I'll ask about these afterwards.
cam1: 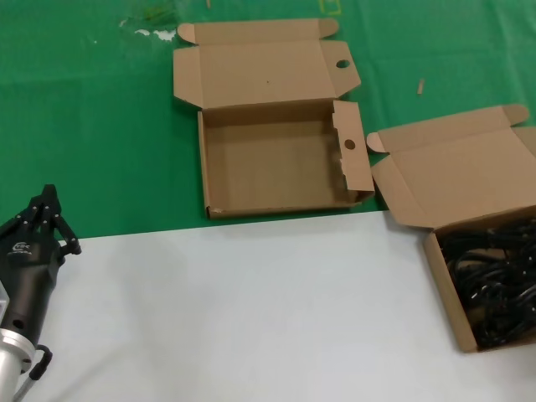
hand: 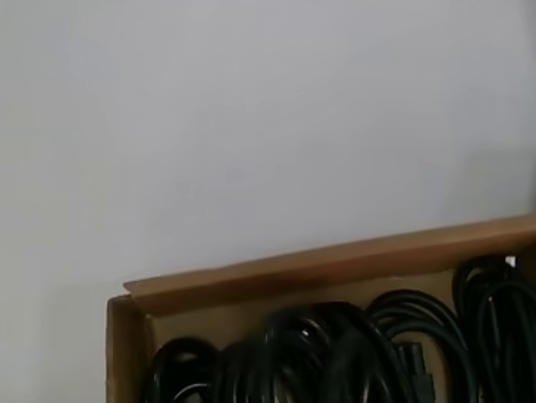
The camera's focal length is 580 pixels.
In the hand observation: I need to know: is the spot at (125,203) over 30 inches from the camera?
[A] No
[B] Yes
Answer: A
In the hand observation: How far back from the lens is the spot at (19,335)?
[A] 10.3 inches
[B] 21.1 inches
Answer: A
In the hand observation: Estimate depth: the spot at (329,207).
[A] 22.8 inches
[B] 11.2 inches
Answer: B
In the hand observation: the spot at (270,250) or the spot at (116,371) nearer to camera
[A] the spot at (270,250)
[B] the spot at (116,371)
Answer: B
